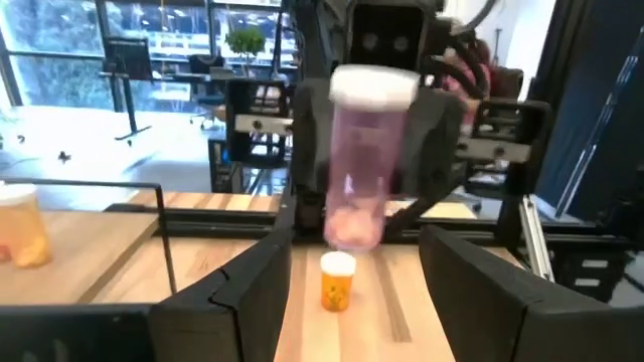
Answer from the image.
From the camera, how far is the spot at 40,129 in centimeters? Round it.
Looks like 366 cm.
Say how far the spot at 40,129 is from the spot at 513,247. (in centimeters) Round it.
It comes to 477 cm.
Estimate the camera's range to the spot at 513,247. (in centimeters) Round it.
The depth is 59 cm.
quick q: the spot at 443,267 under 6 cm from the cam?
no
Tell me how far into the scene the spot at 99,112 sits, measured from the camera. (in centimeters) Round it.
About 407 cm.
i need the depth for the spot at 58,249
(in centimeters) Round it.
It's 27 cm away.
Camera-to-spot at 488,274 range in centimeters? Round it.
Its depth is about 7 cm.
i need the depth for the spot at 58,234
(in centimeters) Round it.
About 29 cm.
